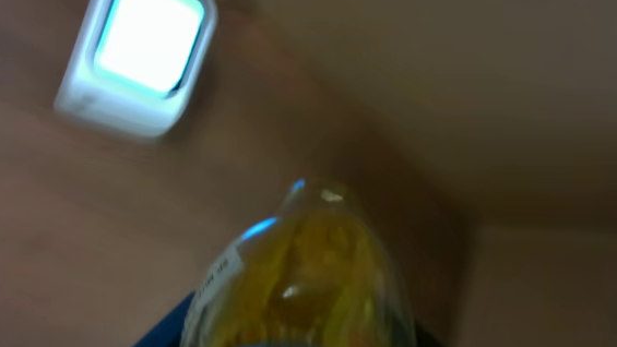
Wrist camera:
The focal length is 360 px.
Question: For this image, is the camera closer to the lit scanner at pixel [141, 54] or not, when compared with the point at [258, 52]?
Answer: Yes

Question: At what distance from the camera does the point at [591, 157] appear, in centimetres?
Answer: Roughly 50.0 cm.

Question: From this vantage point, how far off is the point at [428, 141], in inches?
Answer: Approximately 22.5 in.

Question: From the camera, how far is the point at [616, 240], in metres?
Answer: Somewhere near 0.627 m.

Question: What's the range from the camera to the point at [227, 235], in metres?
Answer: I'd say 0.395 m.

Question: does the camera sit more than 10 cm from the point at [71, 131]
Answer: Yes

